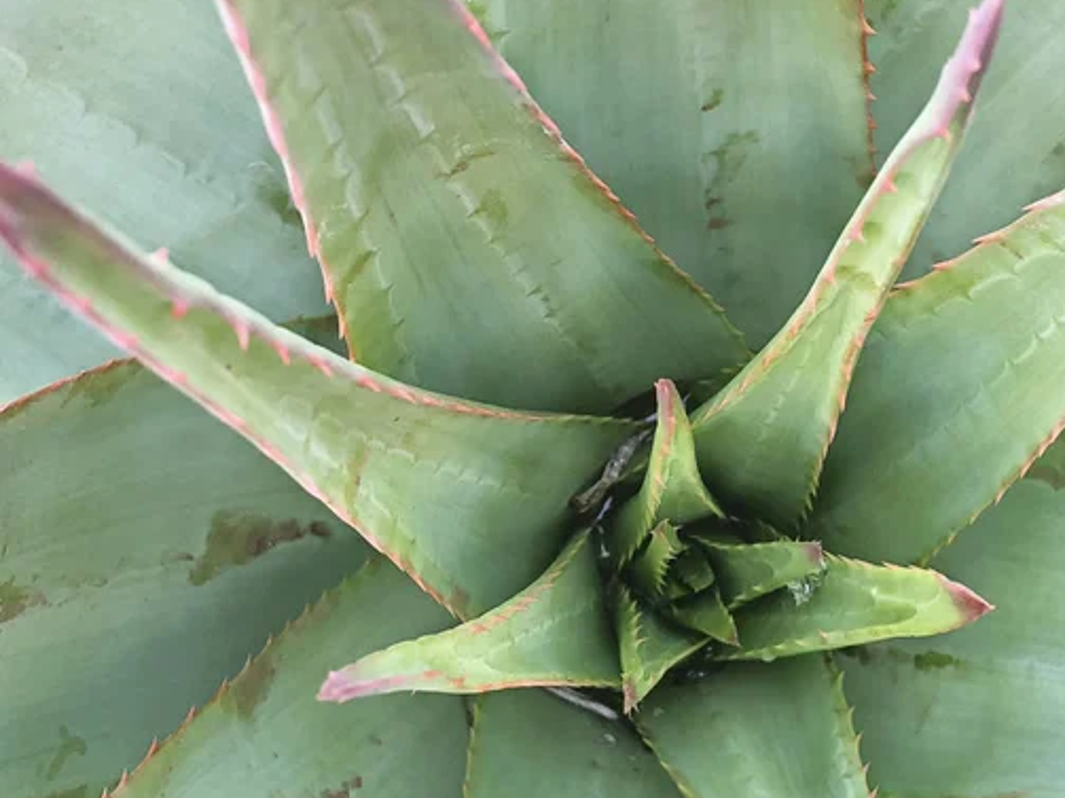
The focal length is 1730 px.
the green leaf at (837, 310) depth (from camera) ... 18.5 inches
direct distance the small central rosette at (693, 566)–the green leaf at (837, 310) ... 3.8 inches
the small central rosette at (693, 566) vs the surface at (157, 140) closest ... The small central rosette at (693, 566)
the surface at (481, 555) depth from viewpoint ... 20.1 inches
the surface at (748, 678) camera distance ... 21.2 inches
